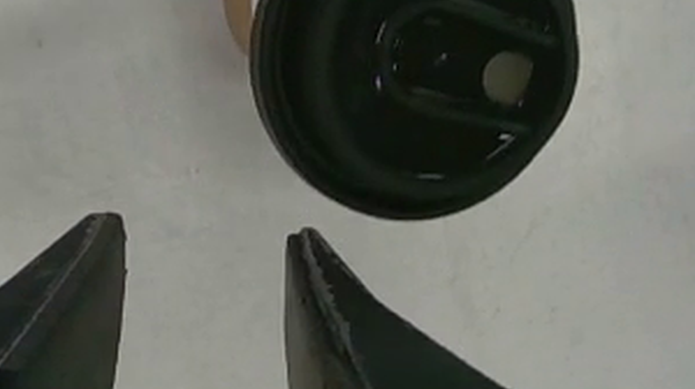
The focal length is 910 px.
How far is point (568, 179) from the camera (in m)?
0.370
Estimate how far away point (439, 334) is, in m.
0.369
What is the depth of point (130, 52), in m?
0.318
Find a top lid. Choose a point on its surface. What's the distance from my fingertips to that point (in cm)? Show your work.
Where the fingertips would meet: at (200, 242), depth ~ 14.9 cm
Top lid: at (413, 35), depth ~ 22.4 cm
Ahead = object depth - fingertip depth = 22.4 - 14.9 = 7.5 cm
Right of the fingertips ~ 5.0 cm
Down from the fingertips ~ -4.2 cm
Straight-line distance = sqrt(ahead**2 + right**2 + down**2) = sqrt(7.5**2 + 5.0**2 + (-4.2)**2) = 9.9 cm
